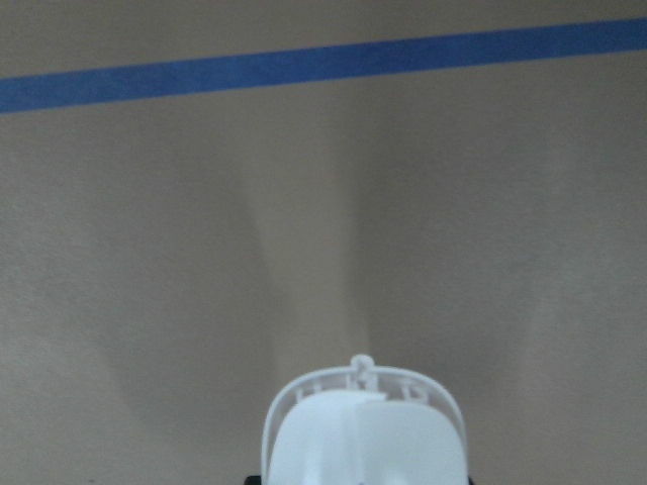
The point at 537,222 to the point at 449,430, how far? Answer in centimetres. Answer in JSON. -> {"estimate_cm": 8.5}
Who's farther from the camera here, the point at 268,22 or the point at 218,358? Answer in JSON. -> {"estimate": "point at 218,358"}
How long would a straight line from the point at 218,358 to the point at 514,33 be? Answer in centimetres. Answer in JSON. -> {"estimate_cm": 16.0}
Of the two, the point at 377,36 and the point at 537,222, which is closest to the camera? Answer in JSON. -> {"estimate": "point at 377,36"}
